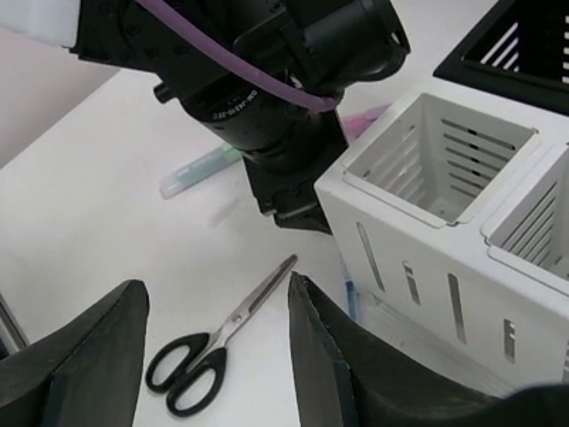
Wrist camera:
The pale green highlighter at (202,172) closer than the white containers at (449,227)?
Nope
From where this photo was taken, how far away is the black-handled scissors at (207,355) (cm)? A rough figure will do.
Somewhere near 43 cm.
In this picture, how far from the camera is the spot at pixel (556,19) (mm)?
Depth: 384 mm.
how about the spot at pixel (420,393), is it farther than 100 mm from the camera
Nope
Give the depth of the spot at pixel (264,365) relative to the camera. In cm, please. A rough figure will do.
42 cm, roughly.
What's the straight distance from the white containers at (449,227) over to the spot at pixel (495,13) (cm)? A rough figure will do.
Approximately 17 cm.
